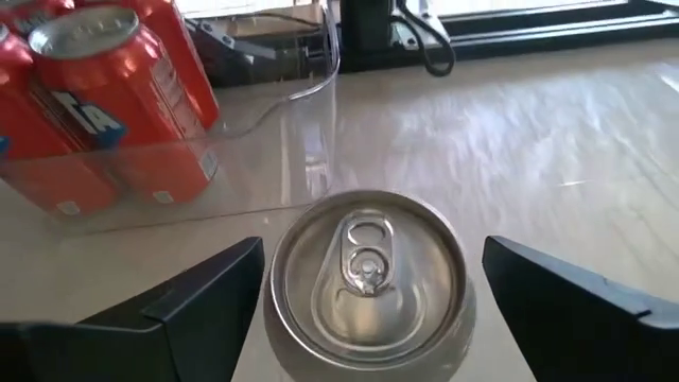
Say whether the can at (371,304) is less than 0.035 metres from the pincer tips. yes
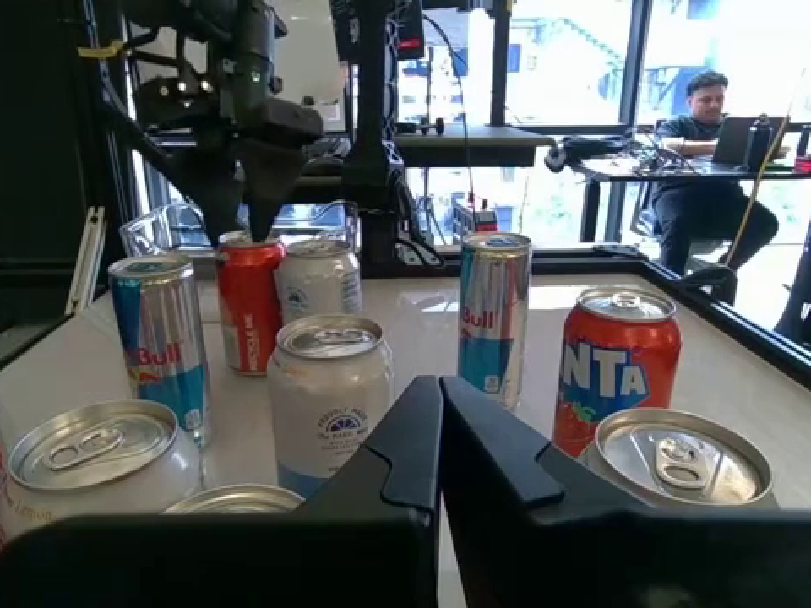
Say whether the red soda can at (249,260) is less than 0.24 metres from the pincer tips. no
